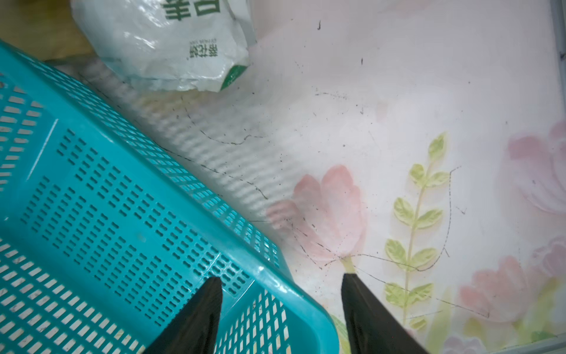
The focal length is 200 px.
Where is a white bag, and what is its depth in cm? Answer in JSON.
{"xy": [169, 44], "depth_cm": 14.5}
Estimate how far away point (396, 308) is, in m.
0.233
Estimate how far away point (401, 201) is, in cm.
21.3
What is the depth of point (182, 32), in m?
0.142
